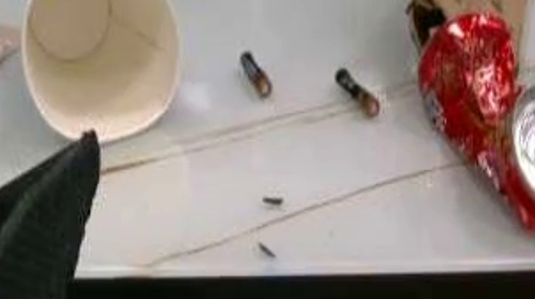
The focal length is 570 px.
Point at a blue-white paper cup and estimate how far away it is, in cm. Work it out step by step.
Location: (100, 45)
Endpoints: (22, 48), (179, 48)
Apparent size = 179 - 22 = 157 px
True size ≈ 9.0 cm
Depth = focal length * true size / apparent size = 570 * 9.0 / 157 = 32.7 cm
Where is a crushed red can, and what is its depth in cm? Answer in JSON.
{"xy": [512, 117], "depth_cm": 28.0}
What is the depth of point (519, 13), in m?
0.456
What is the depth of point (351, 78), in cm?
37.8
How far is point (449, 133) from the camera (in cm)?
33.6
